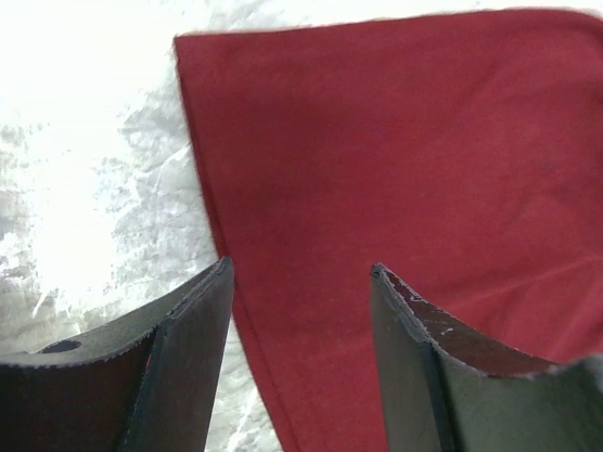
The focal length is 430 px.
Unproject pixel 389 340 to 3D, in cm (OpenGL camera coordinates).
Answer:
(2.3, -3.0, -10.9)

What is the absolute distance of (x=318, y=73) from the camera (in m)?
0.23

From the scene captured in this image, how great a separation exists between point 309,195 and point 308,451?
0.18 meters

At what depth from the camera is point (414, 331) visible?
87 millimetres

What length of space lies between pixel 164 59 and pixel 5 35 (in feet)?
0.21

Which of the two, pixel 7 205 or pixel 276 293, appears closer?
pixel 7 205

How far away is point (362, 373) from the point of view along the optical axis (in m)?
0.30

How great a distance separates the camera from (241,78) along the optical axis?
0.712ft

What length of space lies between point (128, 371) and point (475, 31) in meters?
0.27

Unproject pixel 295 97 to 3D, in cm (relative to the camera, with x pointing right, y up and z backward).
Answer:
(-0.3, 7.0, -22.8)

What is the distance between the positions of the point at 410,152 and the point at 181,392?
207mm

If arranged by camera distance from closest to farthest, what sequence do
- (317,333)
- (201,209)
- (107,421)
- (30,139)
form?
(107,421) → (30,139) → (201,209) → (317,333)

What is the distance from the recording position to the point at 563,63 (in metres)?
0.28

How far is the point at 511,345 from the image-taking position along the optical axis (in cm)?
34.0

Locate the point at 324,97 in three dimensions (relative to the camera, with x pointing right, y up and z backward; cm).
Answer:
(1.3, 7.1, -23.4)

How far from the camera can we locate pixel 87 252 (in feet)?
0.71

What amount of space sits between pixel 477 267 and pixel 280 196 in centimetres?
16.1

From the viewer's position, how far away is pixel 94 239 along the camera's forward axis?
0.708ft

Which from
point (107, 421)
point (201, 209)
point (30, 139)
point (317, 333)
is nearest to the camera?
point (107, 421)

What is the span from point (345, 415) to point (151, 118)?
0.23 metres

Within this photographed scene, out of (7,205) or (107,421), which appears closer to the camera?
(107,421)

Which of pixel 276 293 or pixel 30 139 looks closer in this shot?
pixel 30 139

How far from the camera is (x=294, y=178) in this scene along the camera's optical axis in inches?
9.48
